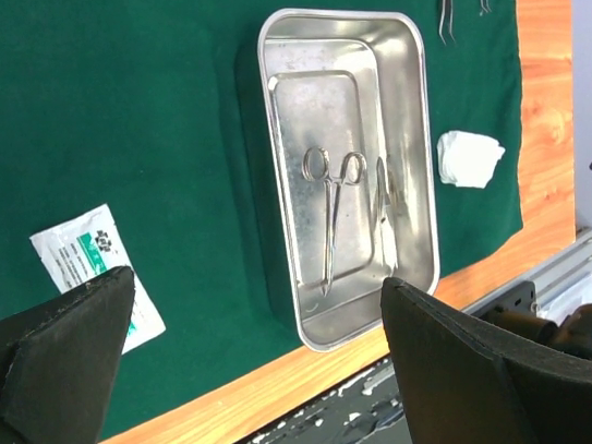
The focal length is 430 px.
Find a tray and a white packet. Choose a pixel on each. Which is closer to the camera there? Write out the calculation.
Tray: pixel (341, 72), depth ≈ 35.2 cm
White packet: pixel (77, 250), depth ≈ 25.3 cm
Depths: 25.3 < 35.2
Answer: white packet
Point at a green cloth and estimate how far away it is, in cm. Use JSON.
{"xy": [68, 90], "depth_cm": 24.5}
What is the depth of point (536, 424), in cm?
6.5
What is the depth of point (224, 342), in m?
0.313
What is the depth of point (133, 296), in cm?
15.2
